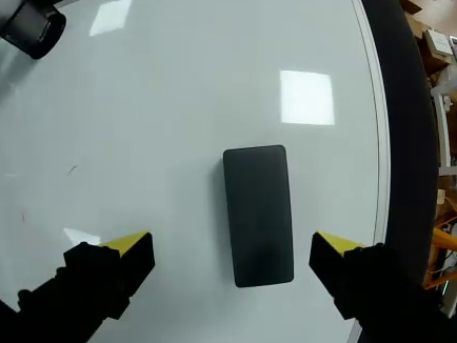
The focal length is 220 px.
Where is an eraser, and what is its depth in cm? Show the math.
Pixel: (258, 213)
Edge pixels: (228, 219), (291, 213)
Span in the image = √((291 − 228)² + (219 − 213)²) = 63 px
True span ≈ 4.5 cm
Depth = focal length × true span ÷ span in the image = 220 × 4.5 ÷ 63 = 15.7 cm
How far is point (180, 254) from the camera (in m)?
0.191
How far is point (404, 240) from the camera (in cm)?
18.5
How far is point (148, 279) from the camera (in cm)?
19.0
